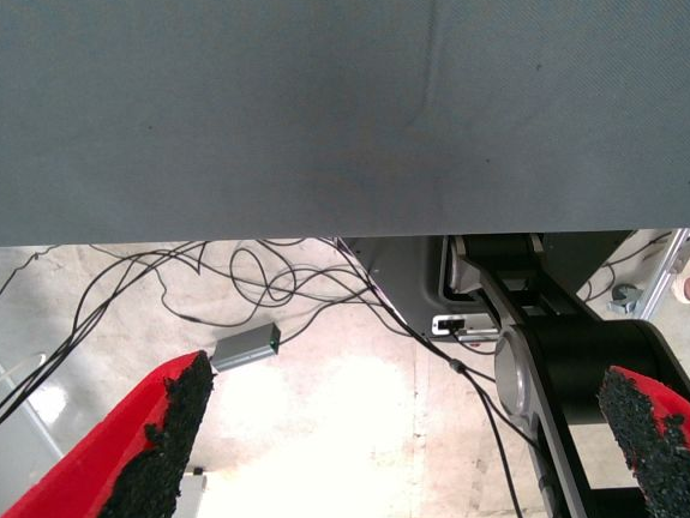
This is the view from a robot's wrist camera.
how far away is the surface at (115,428) from the camera in this shot
(Unit: cm) Just the number.
7.0
Depth reading at the surface at (261,150) in cm? Just the number.
21.8
Relative to the camera, is the surface at (227,278) nearer than the pale concrete floor at (333,417)?
Yes
Nearer to camera: the surface at (30,244), or the surface at (66,66)?
surface at (66,66)
Guess how far the surface at (169,338) is from the lens. (Unit: cm) Just the number.
141.8
